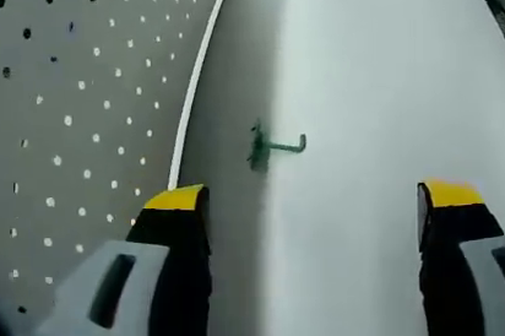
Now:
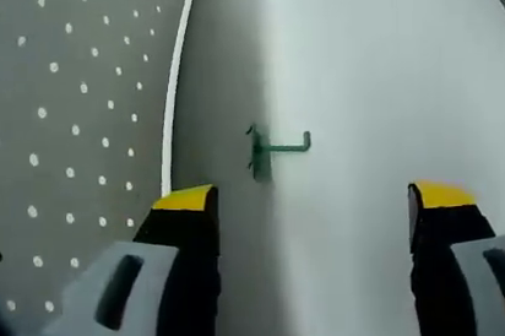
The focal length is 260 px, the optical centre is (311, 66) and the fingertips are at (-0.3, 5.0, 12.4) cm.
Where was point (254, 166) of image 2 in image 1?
[252, 160]
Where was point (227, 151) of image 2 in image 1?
[232, 145]
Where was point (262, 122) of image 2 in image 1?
[266, 121]
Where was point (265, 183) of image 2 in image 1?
[261, 176]
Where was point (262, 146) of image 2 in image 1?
[263, 143]
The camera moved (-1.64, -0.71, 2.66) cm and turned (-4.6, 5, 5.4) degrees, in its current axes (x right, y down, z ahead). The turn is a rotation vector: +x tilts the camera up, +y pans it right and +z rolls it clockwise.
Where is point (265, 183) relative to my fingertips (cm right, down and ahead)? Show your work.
Match in image 1: (261, 176)
Lens distortion: significant, but it mostly cancels in the depth
Without the rotation = (261, 176) rotated by (4.6, -5, -5.4) degrees = (249, 159)
Parallax in y = 159 - 183 = -24 px
Pixels from centre = 159 - 66 = 93 px
Depth = (focal length * move down - pixels from centre * move ahead) / parallax = (260 * (-0.71) - 93 * 2.66) / (-24) = (-184.6 - 247.38) / (-24) = -431.98 / (-24) = 18.0 cm
Right of the camera ≈ -3.5 cm
Down from the camera ≈ 8.8 cm
From the fingertips = (right, down, depth) - fingertips = (-3.5, 8.8, 18.0) - (-0.3, 5.0, 12.4) = (-3.2, 3.8, 5.6) cm
Would closing now pinch that exact spot? no
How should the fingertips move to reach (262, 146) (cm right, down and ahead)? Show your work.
Match in image 1: (263, 143)
Lens distortion: small
Without the rotation = (263, 143) rotated by (4.6, -5, -5.4) degrees = (247, 127)
Parallax in y = 127 - 146 = -19 px
Pixels from centre = 127 - 66 = 61 px
Depth = (focal length * move down - pixels from centre * move ahead) / parallax = (260 * (-0.71) - 61 * 2.66) / (-19) = (-184.6 - 162.26) / (-19) = -346.86 / (-19) = 18.3 cm
Right of the camera ≈ -3.6 cm
Down from the camera ≈ 5.9 cm
From the fingertips = (right, down, depth) - fingertips = (-3.6, 5.9, 18.3) - (-0.3, 5.0, 12.4) = (-3.3, 0.9, 5.9) cm
Would closing now pinch that exact spot? no
